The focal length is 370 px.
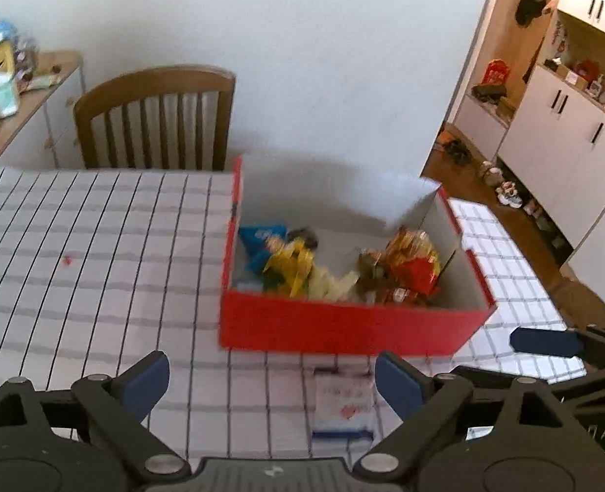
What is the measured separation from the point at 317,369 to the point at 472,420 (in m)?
0.307

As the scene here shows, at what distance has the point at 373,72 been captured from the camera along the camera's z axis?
3.714 feet

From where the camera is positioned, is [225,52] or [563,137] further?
[563,137]

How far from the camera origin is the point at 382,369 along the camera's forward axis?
0.415ft

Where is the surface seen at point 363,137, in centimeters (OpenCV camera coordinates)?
(23.0, -40.4, 132.1)

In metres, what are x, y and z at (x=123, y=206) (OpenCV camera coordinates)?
(-0.261, -0.061, 0.490)

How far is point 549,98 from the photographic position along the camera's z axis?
6.131 feet

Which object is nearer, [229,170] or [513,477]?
[513,477]

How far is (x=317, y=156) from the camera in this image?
135.1 centimetres

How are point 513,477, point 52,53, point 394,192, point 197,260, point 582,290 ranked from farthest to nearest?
point 52,53 → point 582,290 → point 394,192 → point 197,260 → point 513,477

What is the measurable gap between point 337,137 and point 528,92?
1775 mm

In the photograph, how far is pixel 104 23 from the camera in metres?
0.832

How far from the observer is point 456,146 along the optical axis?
2596 millimetres

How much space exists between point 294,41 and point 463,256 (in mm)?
909

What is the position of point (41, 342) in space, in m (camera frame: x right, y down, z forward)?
(-0.284, 0.103, 0.317)

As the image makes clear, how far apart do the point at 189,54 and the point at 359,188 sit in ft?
2.708

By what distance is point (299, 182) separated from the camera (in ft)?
1.554

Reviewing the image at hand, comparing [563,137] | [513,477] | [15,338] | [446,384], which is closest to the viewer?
[513,477]

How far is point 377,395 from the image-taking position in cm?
36.6

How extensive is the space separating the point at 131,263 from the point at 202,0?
2.834 feet

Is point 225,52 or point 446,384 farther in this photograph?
point 225,52

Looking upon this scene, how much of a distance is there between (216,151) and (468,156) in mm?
2169

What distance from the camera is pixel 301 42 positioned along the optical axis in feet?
3.354
